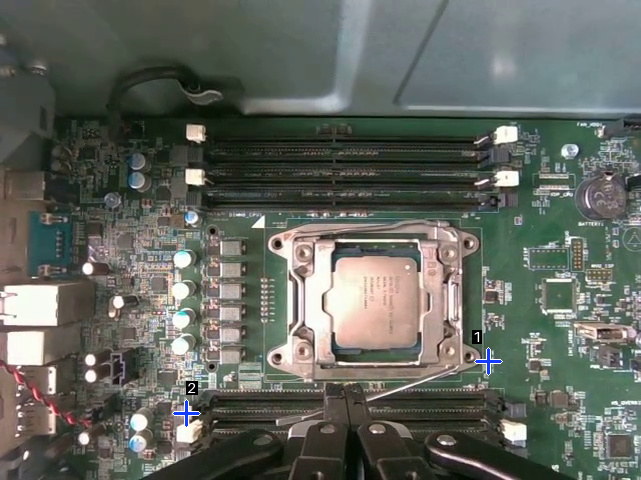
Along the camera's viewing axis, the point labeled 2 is 17.3 centimeters out.
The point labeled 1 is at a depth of 19.4 centimeters.
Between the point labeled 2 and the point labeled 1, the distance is 14.4 centimeters.
